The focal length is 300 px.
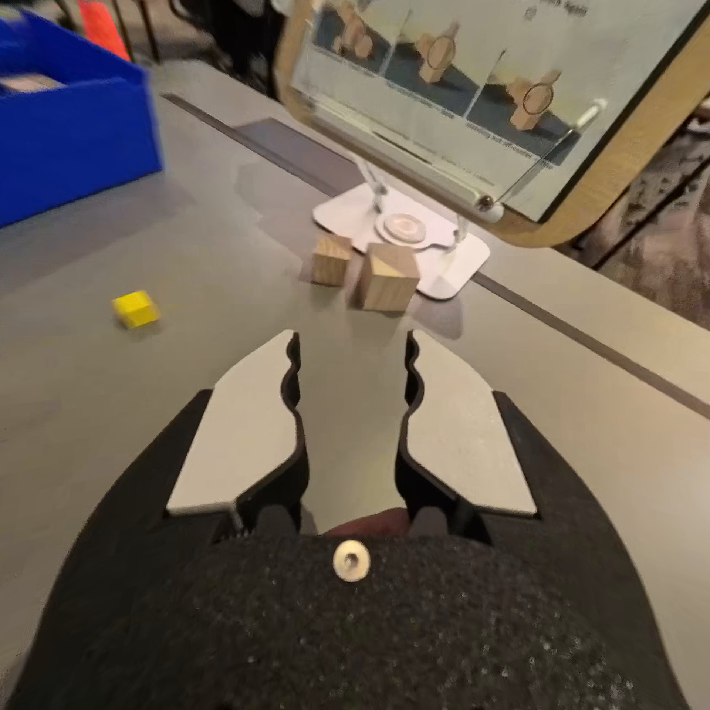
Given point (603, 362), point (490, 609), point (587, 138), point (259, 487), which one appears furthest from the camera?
point (603, 362)

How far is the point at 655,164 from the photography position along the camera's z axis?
156.1 cm

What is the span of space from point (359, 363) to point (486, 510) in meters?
0.235

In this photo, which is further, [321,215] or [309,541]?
[321,215]

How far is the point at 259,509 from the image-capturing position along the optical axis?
0.214 feet

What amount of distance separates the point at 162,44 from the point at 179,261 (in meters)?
3.315

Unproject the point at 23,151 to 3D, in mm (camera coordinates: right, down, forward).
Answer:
(-313, -192, 281)

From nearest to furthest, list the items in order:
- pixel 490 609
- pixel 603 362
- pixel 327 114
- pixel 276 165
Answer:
pixel 490 609, pixel 327 114, pixel 603 362, pixel 276 165

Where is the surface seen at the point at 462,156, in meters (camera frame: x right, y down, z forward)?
(0.091, -0.168, 0.253)

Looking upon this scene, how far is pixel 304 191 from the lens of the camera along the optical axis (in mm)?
440

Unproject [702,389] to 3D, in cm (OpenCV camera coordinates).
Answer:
(42.0, 4.1, 36.0)

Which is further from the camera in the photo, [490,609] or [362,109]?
[362,109]

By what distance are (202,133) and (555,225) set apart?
21.05 inches

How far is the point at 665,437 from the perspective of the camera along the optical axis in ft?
1.018

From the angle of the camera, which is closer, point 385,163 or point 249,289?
point 385,163

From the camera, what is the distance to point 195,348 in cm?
26.9

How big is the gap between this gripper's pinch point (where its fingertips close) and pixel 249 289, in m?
0.217

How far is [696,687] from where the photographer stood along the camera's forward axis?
0.199 meters

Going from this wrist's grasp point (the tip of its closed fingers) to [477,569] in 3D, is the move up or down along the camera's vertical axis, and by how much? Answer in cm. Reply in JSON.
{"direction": "down", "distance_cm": 4.5}

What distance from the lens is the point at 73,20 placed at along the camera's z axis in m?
2.311

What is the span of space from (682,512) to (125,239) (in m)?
0.609

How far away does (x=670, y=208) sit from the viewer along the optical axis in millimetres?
1605

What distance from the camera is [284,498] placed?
0.235ft

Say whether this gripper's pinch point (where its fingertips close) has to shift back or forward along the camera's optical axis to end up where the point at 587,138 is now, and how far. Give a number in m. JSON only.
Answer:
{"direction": "forward", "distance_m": 0.076}

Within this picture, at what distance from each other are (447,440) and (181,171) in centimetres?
50.9

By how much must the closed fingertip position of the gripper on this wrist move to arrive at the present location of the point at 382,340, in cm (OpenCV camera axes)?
(3.0, -0.6, 17.1)

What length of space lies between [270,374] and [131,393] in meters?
0.208
